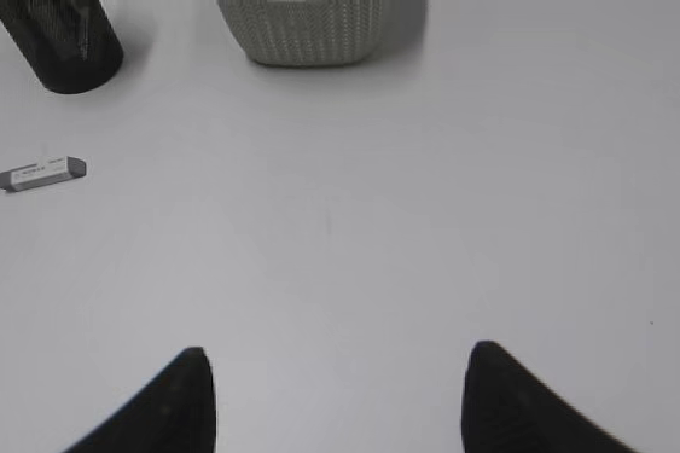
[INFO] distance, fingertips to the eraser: 420 mm.
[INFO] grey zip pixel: Not in this picture.
